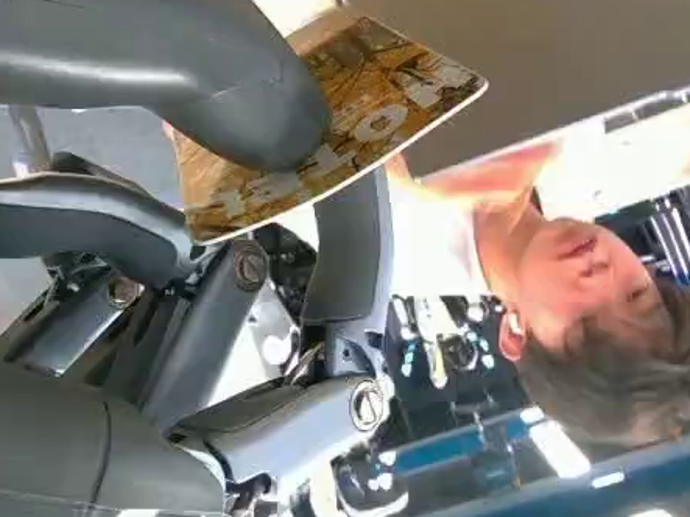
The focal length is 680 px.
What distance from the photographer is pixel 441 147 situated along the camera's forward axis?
1.054 ft

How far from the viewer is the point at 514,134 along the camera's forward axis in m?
0.32

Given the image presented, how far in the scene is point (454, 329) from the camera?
4435 millimetres

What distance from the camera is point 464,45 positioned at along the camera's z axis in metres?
0.33
